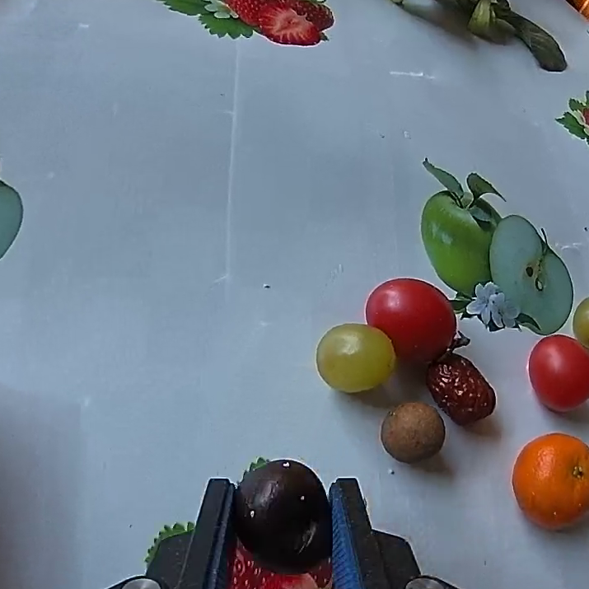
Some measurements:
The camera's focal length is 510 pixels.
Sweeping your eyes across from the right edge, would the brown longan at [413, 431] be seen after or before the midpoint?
before
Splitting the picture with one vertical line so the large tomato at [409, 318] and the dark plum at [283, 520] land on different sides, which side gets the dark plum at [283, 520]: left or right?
left
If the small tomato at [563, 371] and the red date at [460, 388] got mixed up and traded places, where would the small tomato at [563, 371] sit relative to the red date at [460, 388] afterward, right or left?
left
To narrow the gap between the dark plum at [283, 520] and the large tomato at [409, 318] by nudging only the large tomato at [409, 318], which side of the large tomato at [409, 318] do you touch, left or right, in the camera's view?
right
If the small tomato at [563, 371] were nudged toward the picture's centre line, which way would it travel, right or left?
left
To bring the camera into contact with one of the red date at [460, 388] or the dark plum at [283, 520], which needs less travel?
the dark plum
